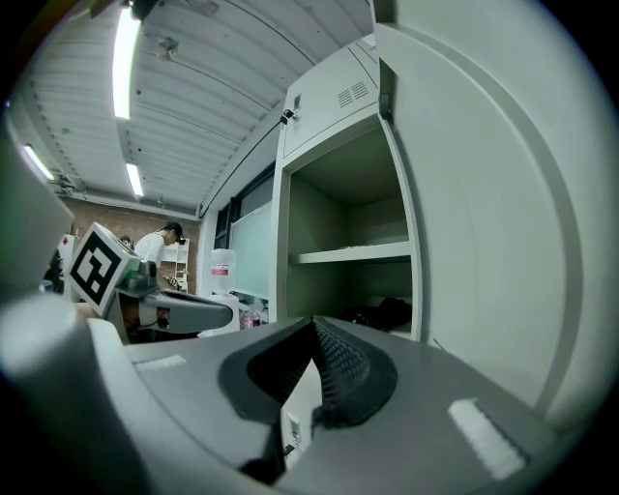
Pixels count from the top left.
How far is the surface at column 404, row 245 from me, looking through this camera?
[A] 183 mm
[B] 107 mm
[A] 183 mm
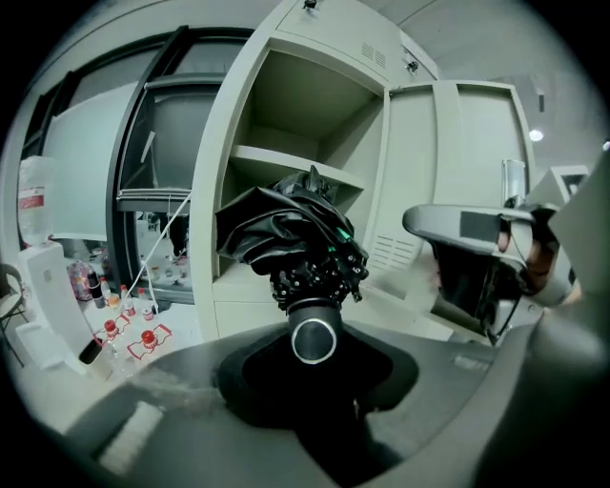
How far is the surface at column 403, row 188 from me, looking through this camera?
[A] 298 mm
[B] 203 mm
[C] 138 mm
[B] 203 mm
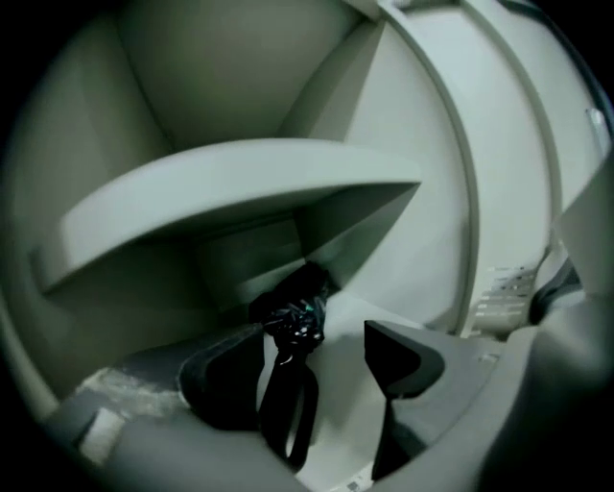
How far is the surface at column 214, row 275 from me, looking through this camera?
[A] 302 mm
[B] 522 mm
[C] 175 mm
[A] 302 mm
